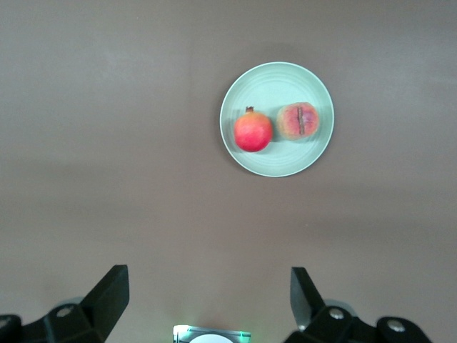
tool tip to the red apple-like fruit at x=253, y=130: 36.2 cm
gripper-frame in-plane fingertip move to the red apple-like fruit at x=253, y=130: 5.5 cm right; 9.6 cm up
